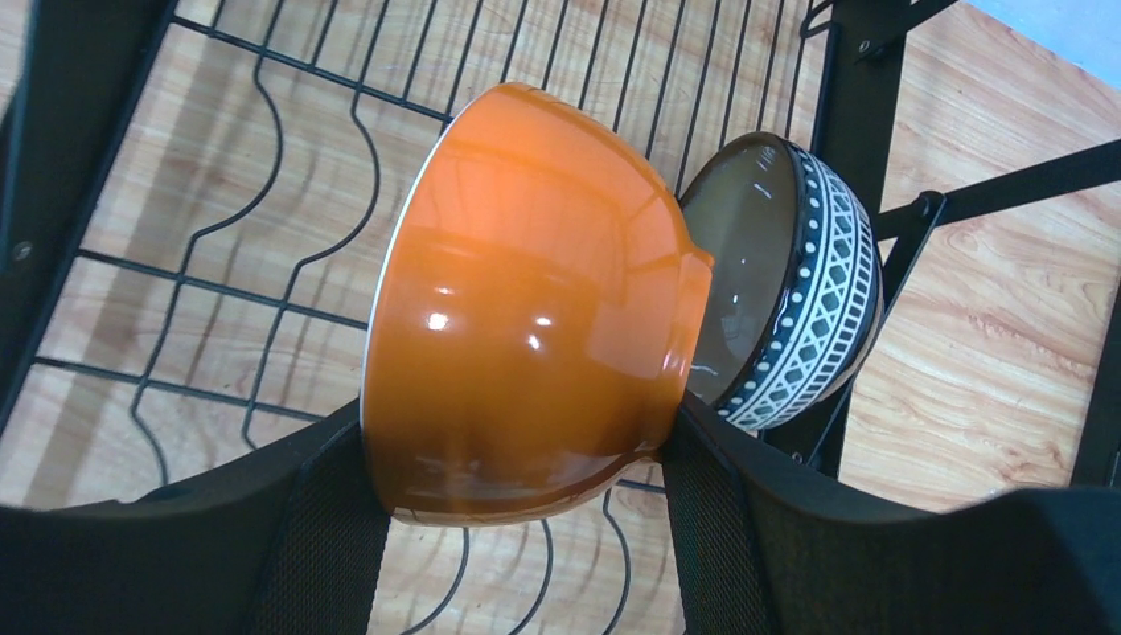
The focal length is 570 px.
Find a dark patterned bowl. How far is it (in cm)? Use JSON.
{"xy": [776, 218], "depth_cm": 17.4}
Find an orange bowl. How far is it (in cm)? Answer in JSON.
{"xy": [542, 294], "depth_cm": 9.8}
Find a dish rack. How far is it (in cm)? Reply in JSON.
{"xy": [822, 62], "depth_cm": 31.4}
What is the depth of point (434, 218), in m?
0.09
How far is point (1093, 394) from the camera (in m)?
0.36
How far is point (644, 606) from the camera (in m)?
0.26
